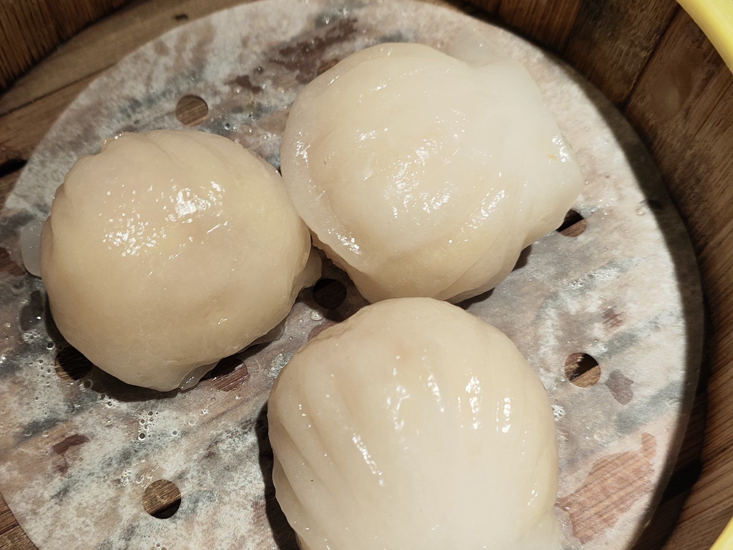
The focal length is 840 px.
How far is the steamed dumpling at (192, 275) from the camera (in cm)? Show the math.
Endpoints: (40, 256), (310, 256)
Real size ≈ 4.9 cm
Size in pixels = 310 - 40 = 270 px
Depth = focal length * real size / size in pixels = 840 * 4.9 / 270 = 15.2 cm
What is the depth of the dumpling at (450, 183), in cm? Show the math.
Endpoints: (280, 172), (580, 172)
Real size ≈ 5.8 cm
Size in pixels = 580 - 280 = 300 px
Depth = focal length * real size / size in pixels = 840 * 5.8 / 300 = 16.2 cm
